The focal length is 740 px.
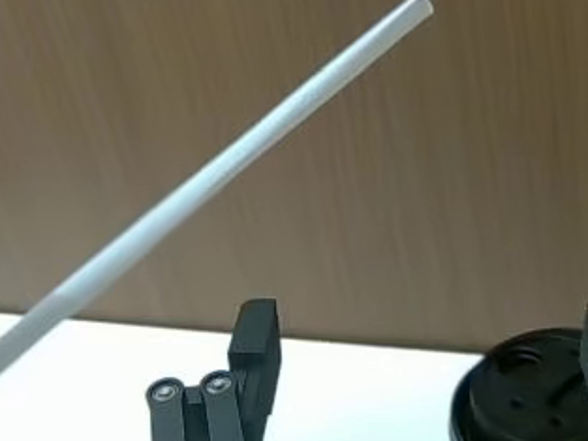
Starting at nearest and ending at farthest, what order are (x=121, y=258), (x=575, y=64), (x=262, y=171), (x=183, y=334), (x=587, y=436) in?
(x=121, y=258) → (x=587, y=436) → (x=575, y=64) → (x=262, y=171) → (x=183, y=334)

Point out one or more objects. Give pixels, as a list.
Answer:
- straw [213,169]

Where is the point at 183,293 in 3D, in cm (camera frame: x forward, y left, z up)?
(58.4, 8.3, -5.5)

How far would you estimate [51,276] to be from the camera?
64.4cm

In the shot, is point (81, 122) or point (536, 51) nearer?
point (536, 51)

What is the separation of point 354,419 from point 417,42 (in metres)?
0.229

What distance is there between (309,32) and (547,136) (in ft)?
0.490

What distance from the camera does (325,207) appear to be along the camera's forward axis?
0.483 m

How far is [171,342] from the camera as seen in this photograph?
0.588 m

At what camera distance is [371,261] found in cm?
48.9

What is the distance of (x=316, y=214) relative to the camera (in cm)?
49.1

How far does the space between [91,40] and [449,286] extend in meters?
0.287

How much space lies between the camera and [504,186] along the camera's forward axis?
1.377 feet

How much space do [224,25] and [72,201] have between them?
0.699 feet

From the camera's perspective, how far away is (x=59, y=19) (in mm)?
506

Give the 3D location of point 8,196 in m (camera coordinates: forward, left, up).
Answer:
(0.618, 0.225, 0.021)

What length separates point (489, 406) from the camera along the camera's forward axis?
28.1 centimetres

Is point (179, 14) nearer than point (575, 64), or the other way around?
point (575, 64)
